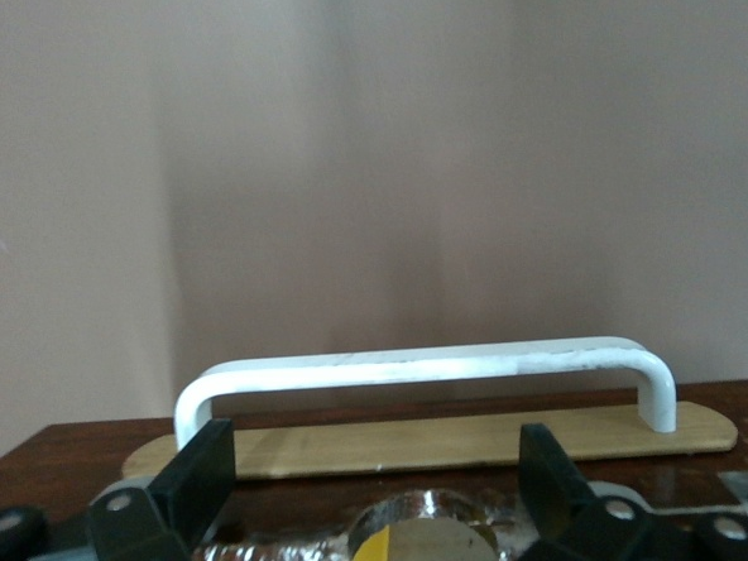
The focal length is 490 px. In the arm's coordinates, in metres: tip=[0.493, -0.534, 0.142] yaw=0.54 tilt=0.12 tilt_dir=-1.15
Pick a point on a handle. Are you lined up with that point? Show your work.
Handle: pixel (417, 369)
Where the gripper would land: (395, 312)
Offset right in the picture ≈ 0.014 m
Offset up in the picture ≈ 0.021 m (measured parallel to the ground, though from here the point appears below the landing spot)
Picture right, in the arm's axes = (cos(yaw), sin(yaw)) = (cos(0.54), sin(0.54)) = (0.858, 0.514)
Picture up, in the arm's axes = (-sin(yaw), cos(yaw)) = (-0.514, 0.858)
Move = offset right × picture right + offset up × picture up = 0.014 × (0.858, 0.514) + 0.021 × (-0.514, 0.858) = (0.001, 0.025) m
New position = tip + move = (0.493, -0.534) + (0.001, 0.025) = (0.494, -0.509) m
Length of the move = √(0.001² + 0.025²) = 0.025 m
Lined up (within 0.02 m)? 0.025 ≥ 0.02, so no
